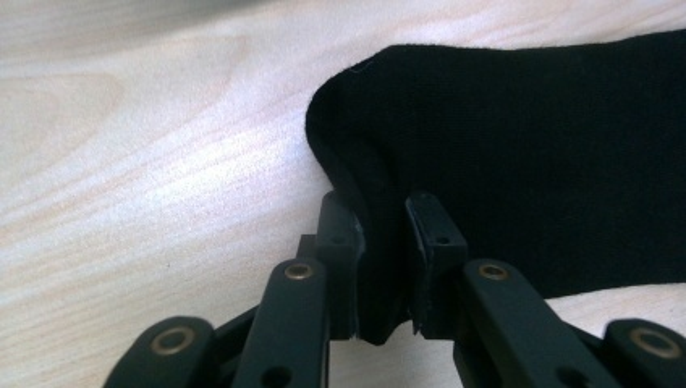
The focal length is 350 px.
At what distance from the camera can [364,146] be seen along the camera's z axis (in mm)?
93

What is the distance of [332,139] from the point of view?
0.093m

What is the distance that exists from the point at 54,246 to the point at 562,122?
0.517 feet

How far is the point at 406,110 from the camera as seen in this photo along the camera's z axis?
9.3cm

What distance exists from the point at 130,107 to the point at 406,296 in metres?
0.104

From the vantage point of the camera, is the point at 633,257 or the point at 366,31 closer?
the point at 633,257

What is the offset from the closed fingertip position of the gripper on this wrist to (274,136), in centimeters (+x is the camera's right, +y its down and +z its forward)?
(-3.2, -2.6, 0.2)

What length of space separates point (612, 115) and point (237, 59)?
0.114m

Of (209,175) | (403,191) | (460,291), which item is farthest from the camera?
(209,175)

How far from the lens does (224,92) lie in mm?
115

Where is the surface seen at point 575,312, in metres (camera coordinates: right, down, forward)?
(0.069, 0.035, 0.103)

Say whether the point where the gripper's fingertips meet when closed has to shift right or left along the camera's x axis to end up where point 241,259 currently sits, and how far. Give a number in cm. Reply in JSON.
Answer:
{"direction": "left", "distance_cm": 4.3}

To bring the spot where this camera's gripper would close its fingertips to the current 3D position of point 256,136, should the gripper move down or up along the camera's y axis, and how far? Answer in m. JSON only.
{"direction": "up", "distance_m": 0.026}

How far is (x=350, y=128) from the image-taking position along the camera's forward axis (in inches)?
3.66

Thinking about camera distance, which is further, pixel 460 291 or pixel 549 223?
pixel 549 223

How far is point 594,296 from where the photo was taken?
10.0 centimetres

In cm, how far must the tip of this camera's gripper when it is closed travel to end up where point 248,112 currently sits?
5.3

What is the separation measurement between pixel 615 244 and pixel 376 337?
2.85 inches

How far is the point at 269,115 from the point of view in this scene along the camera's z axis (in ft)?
0.379

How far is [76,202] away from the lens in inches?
4.41

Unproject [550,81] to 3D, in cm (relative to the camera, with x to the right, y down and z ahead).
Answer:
(5.7, -3.1, 9.6)

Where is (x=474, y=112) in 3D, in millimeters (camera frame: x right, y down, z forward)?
(35, -22, 93)

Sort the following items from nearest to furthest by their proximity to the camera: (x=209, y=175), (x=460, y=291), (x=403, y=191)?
(x=460, y=291)
(x=403, y=191)
(x=209, y=175)

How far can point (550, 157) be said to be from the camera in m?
0.095

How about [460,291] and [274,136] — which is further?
[274,136]

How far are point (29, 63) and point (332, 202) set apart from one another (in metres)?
0.109

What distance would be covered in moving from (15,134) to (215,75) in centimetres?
6.6
